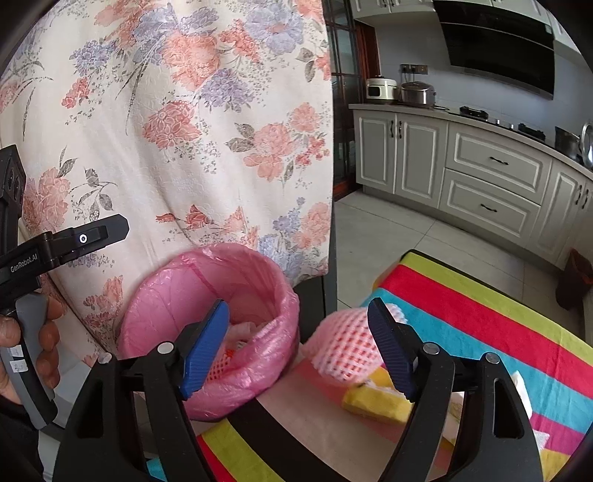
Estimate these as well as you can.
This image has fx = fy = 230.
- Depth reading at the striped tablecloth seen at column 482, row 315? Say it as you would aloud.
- Twenty-five centimetres
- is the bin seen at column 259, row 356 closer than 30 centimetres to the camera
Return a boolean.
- True
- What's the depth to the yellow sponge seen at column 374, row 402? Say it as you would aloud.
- Sixteen centimetres
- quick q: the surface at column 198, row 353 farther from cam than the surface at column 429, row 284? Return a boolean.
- False
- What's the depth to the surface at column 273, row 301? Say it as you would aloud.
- Thirty-five centimetres
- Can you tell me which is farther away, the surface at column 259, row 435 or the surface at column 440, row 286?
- The surface at column 440, row 286
